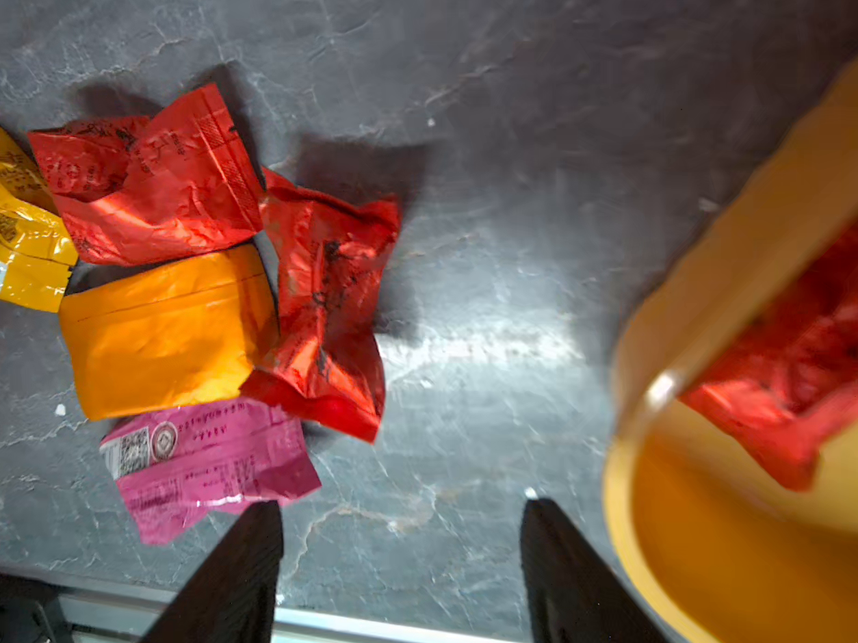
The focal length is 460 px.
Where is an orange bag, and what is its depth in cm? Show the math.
Pixel: (165, 335)
Opposite edges: (155, 268), (190, 404)
Span in pixels = sqrt((190 - 155)^2 + (404 - 268)^2) = 140 px
Actual span ≈ 5.4 cm
Distance from the camera = focal length * actual span / span in pixels = 460 * 5.4 / 140 = 17.7 cm
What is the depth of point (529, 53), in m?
0.15
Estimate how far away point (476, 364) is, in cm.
18.8
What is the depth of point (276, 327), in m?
0.20
